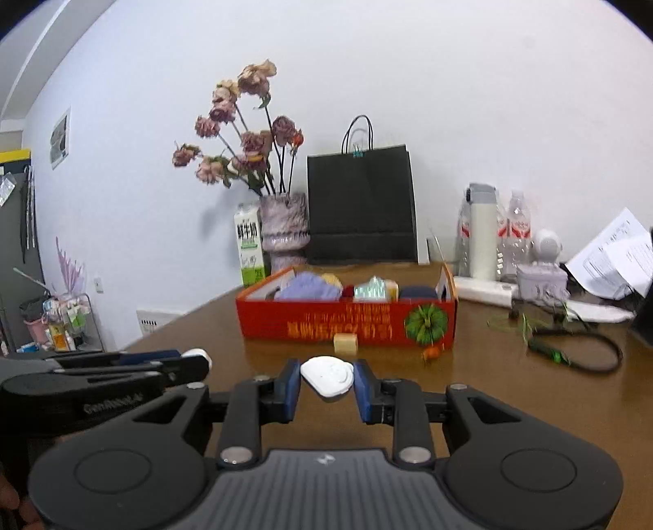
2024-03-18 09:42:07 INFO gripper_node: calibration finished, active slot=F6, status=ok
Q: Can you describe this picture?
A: A dark gripper reaches towards a brown table holding an open box of assorted items, with a vase of flowers, a paper bag, bottles and papers behind it.
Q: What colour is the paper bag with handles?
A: The paper bag is black.
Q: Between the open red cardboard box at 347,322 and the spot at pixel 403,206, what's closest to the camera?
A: The open red cardboard box at 347,322 is nearer.
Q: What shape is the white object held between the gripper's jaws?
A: Rounded, like a smooth pebble
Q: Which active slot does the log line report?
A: The active slot is F6.
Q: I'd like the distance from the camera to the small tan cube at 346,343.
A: 0.40 m or so.
